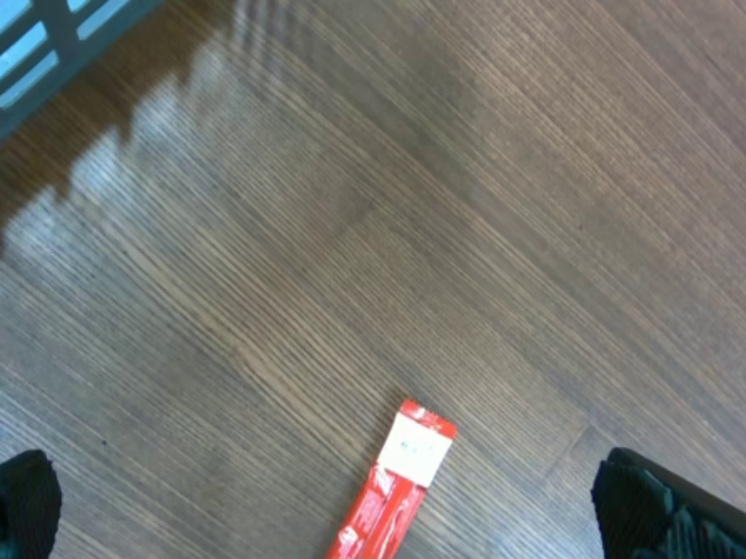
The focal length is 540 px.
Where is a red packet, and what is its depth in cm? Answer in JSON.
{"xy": [419, 439], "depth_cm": 25.5}
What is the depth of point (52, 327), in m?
0.229
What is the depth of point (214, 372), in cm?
24.3
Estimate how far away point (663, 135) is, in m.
0.300
